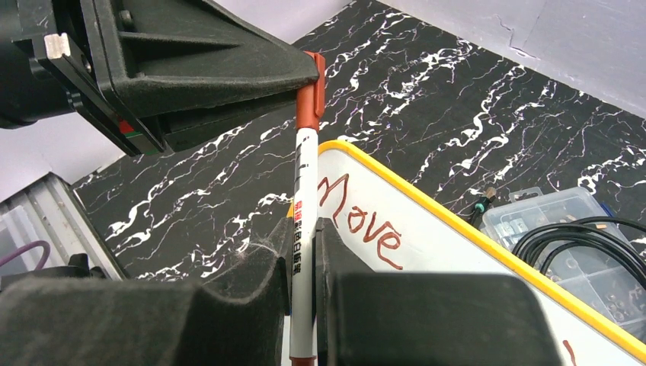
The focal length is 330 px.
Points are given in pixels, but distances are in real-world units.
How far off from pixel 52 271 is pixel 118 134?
10.84 inches

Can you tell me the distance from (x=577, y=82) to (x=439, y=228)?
0.55 m

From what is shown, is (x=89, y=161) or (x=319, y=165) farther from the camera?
(x=89, y=161)

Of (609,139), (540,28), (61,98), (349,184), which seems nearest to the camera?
(61,98)

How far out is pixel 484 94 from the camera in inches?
21.99

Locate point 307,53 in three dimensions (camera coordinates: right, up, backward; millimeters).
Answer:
(-8, 61, -152)

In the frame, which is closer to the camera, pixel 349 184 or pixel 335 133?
pixel 349 184

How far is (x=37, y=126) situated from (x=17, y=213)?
14.3cm

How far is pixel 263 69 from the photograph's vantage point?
0.14m

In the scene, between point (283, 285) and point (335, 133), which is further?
point (335, 133)

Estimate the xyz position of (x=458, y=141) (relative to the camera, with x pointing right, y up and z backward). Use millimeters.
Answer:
(208, 70, -510)

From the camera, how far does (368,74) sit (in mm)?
607

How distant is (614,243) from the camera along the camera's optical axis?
352 mm

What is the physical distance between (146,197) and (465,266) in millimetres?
473

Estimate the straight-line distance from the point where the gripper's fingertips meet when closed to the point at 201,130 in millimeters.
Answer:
69

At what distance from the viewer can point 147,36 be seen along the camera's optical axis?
0.410 ft

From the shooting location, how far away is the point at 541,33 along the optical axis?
1.827 ft

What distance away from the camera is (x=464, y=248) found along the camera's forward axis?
7.17 inches

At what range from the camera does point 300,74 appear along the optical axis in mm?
147

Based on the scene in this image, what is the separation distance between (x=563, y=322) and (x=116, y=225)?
528 millimetres

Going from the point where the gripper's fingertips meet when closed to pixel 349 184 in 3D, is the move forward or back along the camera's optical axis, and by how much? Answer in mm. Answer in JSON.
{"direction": "forward", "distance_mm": 72}

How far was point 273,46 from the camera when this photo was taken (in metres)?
0.15

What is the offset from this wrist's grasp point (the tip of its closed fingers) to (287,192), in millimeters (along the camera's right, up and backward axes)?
(-45, 9, -336)

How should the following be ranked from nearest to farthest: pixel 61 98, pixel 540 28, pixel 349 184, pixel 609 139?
pixel 61 98 → pixel 349 184 → pixel 609 139 → pixel 540 28

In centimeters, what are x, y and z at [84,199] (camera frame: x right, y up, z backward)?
(-37.2, -2.0, -50.9)

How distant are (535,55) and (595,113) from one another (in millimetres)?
146

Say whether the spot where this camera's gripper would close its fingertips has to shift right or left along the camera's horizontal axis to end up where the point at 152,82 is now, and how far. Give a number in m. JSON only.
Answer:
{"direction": "left", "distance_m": 0.054}
